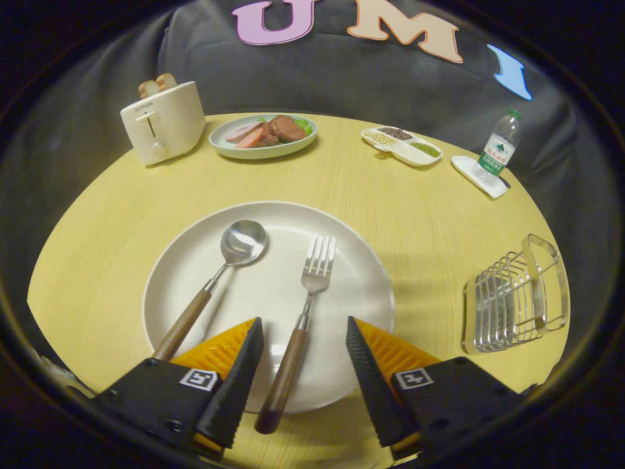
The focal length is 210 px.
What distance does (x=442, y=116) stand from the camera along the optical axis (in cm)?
47.1

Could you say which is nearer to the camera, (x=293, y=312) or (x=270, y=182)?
(x=293, y=312)

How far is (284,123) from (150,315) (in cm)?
41.8

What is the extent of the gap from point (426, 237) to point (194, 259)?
26.8 cm

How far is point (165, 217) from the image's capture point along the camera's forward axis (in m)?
0.248

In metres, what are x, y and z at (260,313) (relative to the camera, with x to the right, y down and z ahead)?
(-0.046, 0.079, 0.171)

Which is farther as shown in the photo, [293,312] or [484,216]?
[484,216]

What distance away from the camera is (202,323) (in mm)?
157

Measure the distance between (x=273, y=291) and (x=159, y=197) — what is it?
26.3 centimetres

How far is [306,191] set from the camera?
286 mm

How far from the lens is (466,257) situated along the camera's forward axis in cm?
22.3

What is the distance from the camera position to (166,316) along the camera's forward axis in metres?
0.146

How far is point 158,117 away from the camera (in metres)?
0.245

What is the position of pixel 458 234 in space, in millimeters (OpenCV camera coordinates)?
(203, -2, 247)

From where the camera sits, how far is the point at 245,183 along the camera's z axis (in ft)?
0.967

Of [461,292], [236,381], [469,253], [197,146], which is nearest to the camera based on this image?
[236,381]

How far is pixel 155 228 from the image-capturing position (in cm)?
23.5

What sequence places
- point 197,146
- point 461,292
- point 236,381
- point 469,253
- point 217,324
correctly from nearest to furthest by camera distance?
point 236,381 < point 217,324 < point 461,292 < point 469,253 < point 197,146

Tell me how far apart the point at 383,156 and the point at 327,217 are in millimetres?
243

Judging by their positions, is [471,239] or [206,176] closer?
[471,239]

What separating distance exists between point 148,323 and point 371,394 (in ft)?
0.578

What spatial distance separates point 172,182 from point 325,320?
34.2 centimetres

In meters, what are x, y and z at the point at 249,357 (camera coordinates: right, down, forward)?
(-0.036, 0.081, 0.100)
